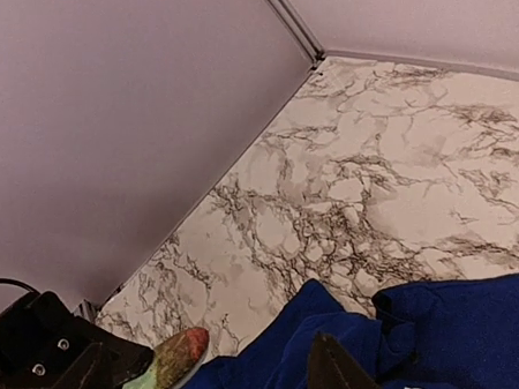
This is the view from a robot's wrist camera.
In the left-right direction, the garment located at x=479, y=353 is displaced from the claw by 243 millimeters right.
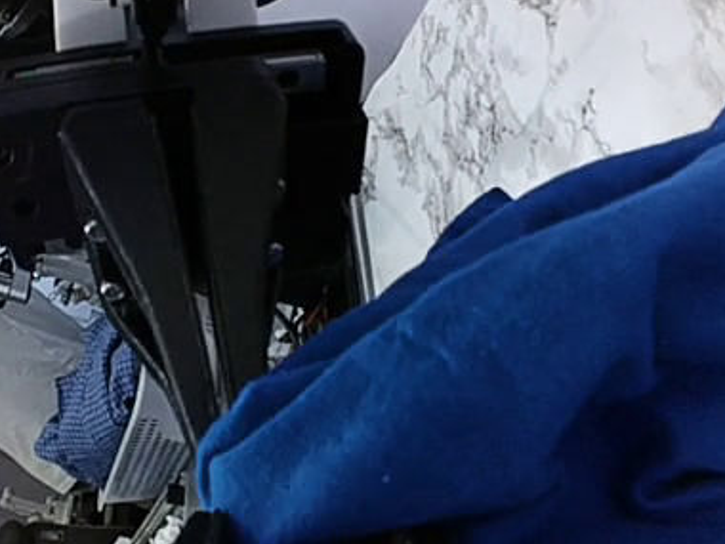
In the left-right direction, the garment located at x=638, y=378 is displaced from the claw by 47 millimeters right.
